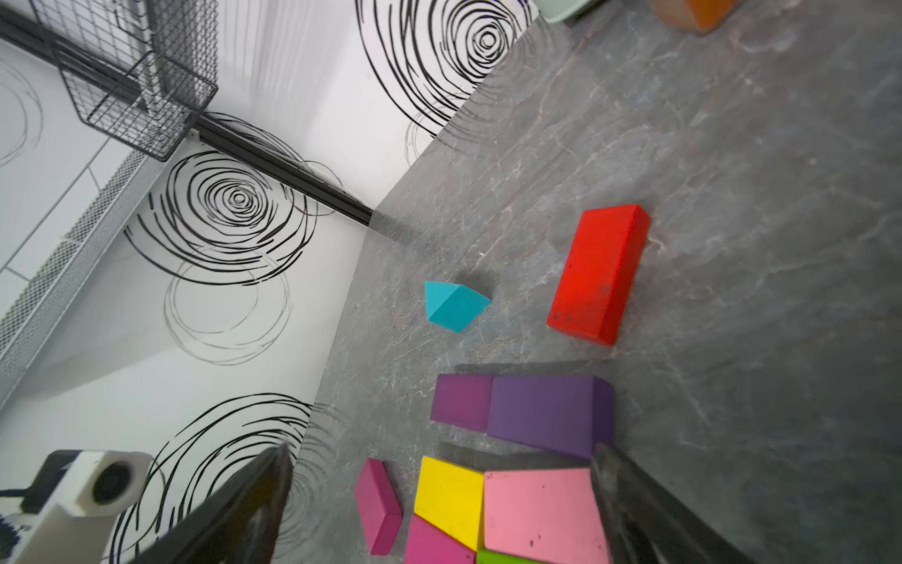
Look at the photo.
finger alignment to the yellow brick at (449, 488): right: 0.1 in and down: 3.4 in
closest to fingertips between the red brick at (609, 241) and the purple brick at (549, 412): the purple brick
jaw tips to the yellow brick at (449, 488) forward along the tool axis: 1.8 in
